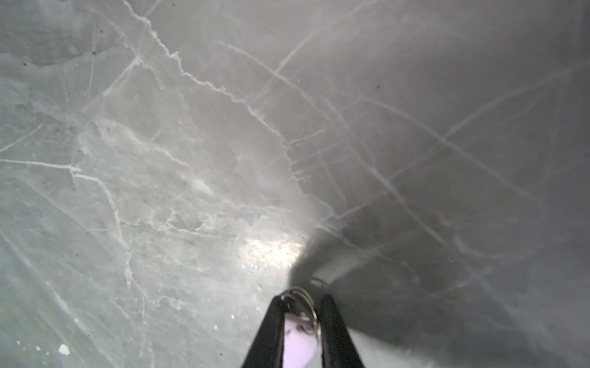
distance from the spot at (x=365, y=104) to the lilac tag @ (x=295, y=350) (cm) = 7.4
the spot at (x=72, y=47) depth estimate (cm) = 11.2
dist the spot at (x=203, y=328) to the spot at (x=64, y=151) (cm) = 11.9
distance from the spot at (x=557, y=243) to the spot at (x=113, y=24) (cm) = 18.2
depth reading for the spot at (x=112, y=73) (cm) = 10.8
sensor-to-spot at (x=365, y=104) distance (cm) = 7.6
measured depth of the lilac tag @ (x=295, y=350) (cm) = 6.7
